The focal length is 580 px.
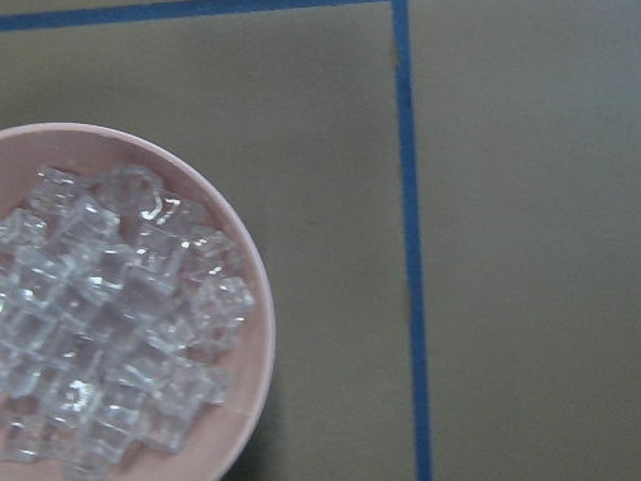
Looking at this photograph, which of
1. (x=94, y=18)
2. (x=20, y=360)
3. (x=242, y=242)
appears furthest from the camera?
(x=94, y=18)

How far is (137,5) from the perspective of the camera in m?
0.35

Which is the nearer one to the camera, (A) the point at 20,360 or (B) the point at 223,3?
(A) the point at 20,360

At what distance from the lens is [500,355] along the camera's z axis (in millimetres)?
378

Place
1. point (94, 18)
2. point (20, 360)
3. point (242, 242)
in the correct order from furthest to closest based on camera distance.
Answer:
point (94, 18)
point (20, 360)
point (242, 242)

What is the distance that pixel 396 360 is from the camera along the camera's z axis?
0.38 meters

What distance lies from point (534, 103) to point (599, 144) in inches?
1.92

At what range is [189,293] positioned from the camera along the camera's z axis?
0.31 metres

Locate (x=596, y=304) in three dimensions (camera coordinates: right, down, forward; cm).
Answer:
(17.3, 4.0, 37.9)

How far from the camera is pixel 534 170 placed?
37.1 centimetres

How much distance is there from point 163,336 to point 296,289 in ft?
0.30

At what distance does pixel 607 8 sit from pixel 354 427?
305mm

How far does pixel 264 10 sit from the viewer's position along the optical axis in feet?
1.17

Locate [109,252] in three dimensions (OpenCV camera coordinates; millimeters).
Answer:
(-112, 6, 306)

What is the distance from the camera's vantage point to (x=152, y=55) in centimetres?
35.7

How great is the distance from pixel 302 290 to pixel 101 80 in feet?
0.60

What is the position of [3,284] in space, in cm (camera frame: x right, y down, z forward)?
(-16.8, 2.3, 30.2)

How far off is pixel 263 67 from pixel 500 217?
175 millimetres

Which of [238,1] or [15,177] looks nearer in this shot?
[15,177]

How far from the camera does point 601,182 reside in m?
0.37

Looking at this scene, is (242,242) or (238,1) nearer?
(242,242)

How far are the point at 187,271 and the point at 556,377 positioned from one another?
24.1cm

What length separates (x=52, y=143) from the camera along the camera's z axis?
281mm
